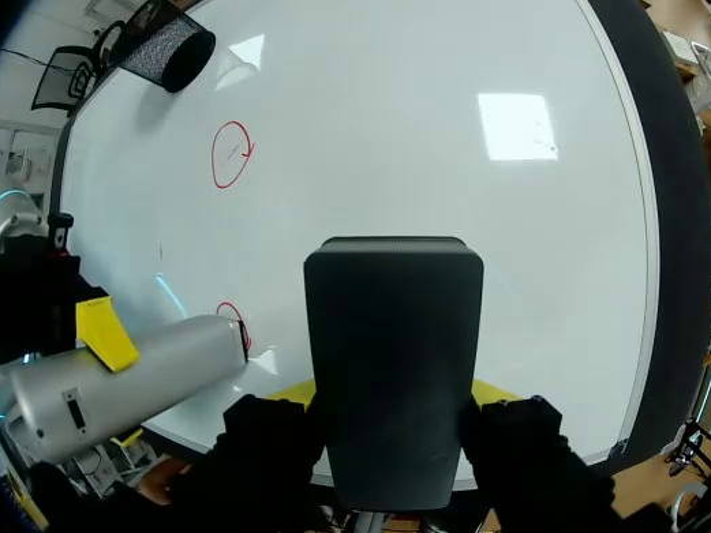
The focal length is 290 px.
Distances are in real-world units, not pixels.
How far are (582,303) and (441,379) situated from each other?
0.16m

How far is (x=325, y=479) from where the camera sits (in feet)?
0.75

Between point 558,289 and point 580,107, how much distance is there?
0.14 metres

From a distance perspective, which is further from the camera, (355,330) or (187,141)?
(187,141)

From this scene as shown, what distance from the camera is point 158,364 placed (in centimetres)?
13.6

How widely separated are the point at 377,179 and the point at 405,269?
12.6 centimetres

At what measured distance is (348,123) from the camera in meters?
0.19

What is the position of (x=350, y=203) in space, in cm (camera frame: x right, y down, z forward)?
(-0.4, -4.3, 19.4)

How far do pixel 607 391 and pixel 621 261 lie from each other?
113mm

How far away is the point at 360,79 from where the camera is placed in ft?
0.60

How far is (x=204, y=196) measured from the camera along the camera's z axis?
0.740 ft

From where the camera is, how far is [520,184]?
163 millimetres

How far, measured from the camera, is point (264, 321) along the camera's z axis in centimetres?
22.0

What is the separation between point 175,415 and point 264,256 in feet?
0.84

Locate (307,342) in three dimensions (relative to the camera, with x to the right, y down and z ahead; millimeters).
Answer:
(-37, 58, 212)

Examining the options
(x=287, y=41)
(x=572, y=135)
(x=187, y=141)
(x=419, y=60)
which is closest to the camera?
(x=572, y=135)

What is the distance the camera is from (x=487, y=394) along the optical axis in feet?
0.28

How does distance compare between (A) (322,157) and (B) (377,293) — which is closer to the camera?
(B) (377,293)

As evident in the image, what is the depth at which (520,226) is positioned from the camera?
166 millimetres

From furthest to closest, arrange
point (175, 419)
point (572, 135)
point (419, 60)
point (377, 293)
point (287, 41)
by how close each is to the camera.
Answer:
point (175, 419) → point (287, 41) → point (419, 60) → point (572, 135) → point (377, 293)

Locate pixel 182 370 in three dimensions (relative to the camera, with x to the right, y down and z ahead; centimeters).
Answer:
(-11.5, 6.5, 15.4)

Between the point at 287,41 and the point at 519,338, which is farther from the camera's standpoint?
the point at 287,41

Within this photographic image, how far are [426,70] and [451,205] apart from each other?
106mm
